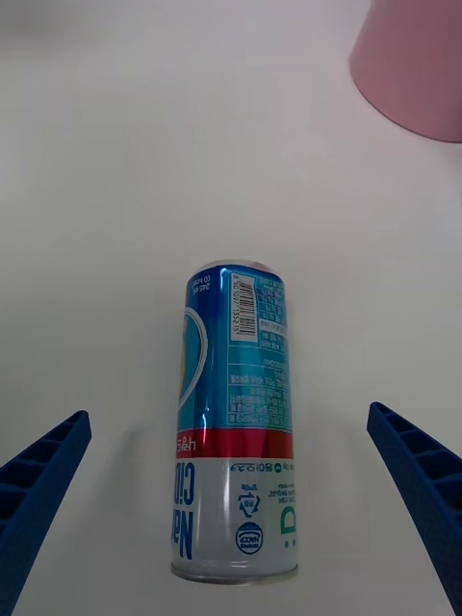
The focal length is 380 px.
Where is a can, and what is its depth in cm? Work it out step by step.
Position in the image: (234, 423)
Edge pixels: (234, 264), (234, 582)
Size in pixels = 582 - 264 = 318 px
Physical size ≈ 12.7 cm
Distance = focal length * physical size / size in pixels = 380 * 12.7 / 318 = 15.2 cm
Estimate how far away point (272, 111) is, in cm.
30.1
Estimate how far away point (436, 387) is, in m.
0.23
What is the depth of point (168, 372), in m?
0.21
